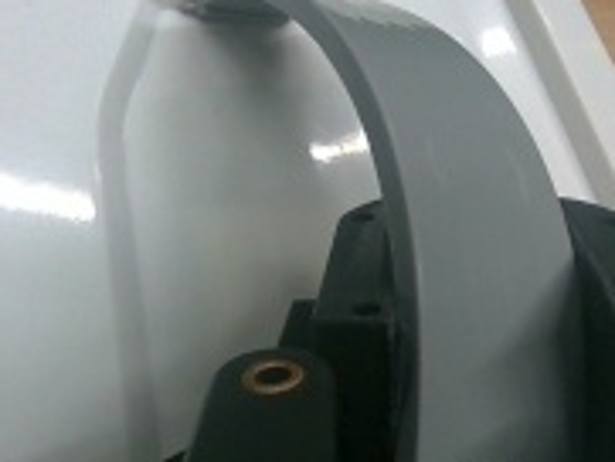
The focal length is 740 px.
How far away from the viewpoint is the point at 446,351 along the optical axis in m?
0.08

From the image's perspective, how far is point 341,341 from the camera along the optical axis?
0.259 feet

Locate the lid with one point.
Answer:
[1, 171]

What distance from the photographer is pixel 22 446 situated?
0.11m

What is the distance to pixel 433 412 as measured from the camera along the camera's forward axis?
76 millimetres

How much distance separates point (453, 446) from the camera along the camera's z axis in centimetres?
7.6

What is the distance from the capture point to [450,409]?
0.251ft

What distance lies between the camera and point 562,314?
8.6 centimetres
